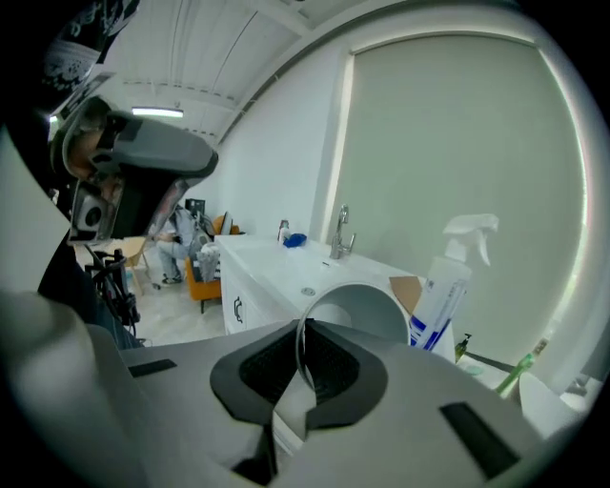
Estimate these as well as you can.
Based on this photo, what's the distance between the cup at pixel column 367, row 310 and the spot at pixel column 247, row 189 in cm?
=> Around 192.9 cm.
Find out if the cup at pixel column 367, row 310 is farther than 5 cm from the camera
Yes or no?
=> Yes
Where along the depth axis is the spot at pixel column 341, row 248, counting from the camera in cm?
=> I'd estimate 68.9 cm.
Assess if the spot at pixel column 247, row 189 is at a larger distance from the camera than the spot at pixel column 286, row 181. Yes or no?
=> Yes
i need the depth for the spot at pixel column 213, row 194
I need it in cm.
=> Roughly 338.8 cm.
